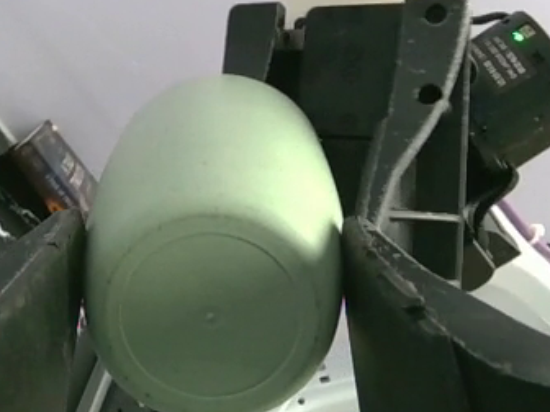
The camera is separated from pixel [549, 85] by 0.29 metres.
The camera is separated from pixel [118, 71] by 0.75 metres.
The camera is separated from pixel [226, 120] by 0.15 metres.
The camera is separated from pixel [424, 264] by 0.22 metres.
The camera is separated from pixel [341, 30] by 0.24 metres.
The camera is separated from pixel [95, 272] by 0.13 metres.
